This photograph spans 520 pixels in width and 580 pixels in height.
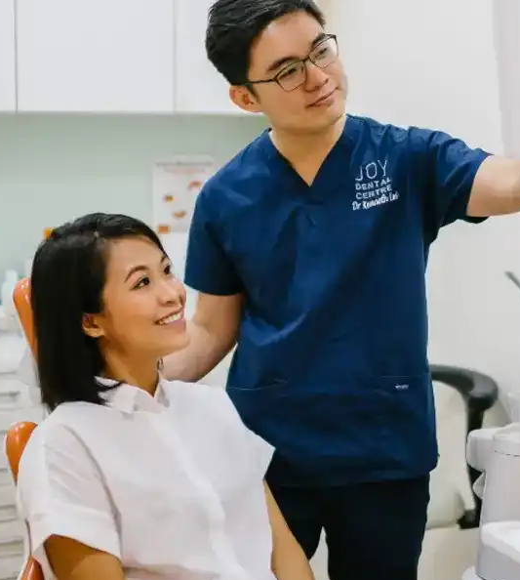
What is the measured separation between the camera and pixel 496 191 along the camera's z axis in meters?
1.57

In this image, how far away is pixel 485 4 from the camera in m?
2.59

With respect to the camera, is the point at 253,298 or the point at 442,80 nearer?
the point at 253,298

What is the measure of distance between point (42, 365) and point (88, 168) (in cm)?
179

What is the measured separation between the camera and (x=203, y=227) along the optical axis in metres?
1.78

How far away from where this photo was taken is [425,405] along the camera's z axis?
67.5 inches

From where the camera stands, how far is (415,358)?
1689 millimetres

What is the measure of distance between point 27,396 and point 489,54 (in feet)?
4.48

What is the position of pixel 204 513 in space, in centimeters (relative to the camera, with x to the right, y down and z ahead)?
(-8, 31, 152)

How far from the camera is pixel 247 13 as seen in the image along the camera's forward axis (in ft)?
5.34

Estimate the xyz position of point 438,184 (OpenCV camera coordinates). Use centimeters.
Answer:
(27, -16, 166)

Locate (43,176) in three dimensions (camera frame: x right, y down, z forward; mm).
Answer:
(-629, -330, 3211)

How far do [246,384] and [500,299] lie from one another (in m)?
1.10

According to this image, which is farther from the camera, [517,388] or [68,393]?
[517,388]

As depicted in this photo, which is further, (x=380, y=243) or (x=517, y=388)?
(x=517, y=388)

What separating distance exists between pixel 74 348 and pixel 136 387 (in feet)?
0.35

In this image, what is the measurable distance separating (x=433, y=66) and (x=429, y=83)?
0.15 feet

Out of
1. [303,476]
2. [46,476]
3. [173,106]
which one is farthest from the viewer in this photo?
[173,106]

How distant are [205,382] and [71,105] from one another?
810 millimetres

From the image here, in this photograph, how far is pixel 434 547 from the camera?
2554mm

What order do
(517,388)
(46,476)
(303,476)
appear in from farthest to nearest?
(517,388)
(303,476)
(46,476)

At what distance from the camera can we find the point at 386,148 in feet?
5.54

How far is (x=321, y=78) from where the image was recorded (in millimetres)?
1593
